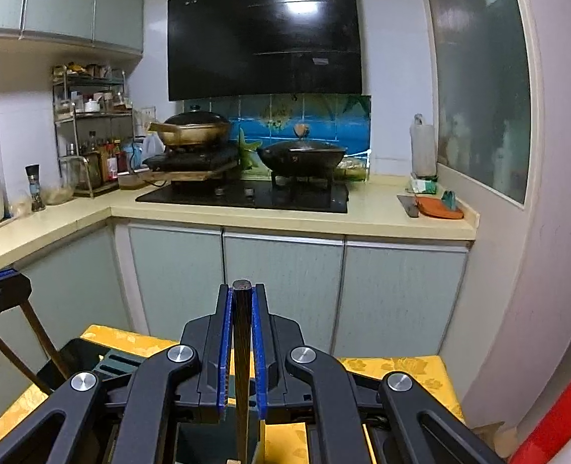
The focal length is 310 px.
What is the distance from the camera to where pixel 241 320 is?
0.361 feet

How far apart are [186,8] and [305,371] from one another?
4.834 feet

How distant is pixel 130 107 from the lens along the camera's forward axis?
1275mm

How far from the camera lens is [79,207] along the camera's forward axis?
0.935 metres

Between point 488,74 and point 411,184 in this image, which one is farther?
point 411,184

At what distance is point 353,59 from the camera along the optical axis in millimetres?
1045

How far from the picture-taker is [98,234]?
928 mm

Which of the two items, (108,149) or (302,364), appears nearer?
(302,364)

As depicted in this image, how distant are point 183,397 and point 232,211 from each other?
0.859 metres

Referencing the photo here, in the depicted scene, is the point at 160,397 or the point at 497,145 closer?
the point at 160,397

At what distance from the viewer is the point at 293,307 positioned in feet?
3.117

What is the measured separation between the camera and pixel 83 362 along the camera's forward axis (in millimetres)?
256

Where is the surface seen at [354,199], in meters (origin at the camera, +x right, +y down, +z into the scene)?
(0.236, -0.108, 1.041)

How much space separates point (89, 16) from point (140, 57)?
0.418m

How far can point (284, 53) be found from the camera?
1080 mm

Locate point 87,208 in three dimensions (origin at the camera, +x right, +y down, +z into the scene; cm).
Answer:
(-68.7, -7.9, 92.1)

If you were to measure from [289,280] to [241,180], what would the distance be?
526 mm

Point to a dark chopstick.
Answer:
(242, 368)
